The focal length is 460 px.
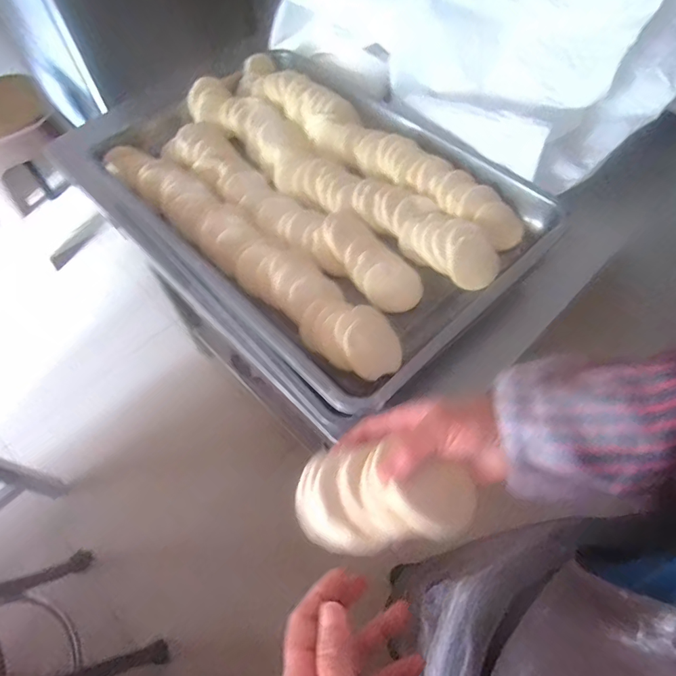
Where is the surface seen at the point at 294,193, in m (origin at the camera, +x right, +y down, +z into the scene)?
(-0.061, -0.201, 0.636)

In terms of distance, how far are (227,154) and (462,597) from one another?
0.65 m

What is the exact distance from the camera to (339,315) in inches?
20.31

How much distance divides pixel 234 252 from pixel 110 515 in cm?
116.3

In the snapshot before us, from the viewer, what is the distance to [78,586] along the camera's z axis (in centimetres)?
110.6

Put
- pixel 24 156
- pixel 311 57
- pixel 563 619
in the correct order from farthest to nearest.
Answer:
pixel 24 156 → pixel 311 57 → pixel 563 619

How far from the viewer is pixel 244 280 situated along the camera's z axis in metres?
0.56

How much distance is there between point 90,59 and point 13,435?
3.718 feet

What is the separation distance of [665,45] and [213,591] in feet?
5.16

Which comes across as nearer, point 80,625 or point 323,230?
point 323,230

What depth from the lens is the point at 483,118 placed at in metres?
0.61

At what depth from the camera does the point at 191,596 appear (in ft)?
4.29

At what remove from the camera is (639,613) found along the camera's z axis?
0.20m

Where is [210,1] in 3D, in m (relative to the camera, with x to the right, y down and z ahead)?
(-0.381, -1.003, 1.364)

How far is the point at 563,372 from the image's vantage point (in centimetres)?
34.9

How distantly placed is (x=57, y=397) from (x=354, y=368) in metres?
1.37

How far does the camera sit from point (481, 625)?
1.180 feet

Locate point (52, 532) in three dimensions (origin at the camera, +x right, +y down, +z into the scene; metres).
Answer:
(-0.796, 0.541, 1.275)

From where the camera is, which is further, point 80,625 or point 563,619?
point 80,625

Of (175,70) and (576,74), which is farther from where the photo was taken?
(175,70)

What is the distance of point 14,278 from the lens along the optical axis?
4.991 ft

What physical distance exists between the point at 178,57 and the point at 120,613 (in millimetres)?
1590

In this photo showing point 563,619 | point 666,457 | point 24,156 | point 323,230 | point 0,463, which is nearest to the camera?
point 563,619
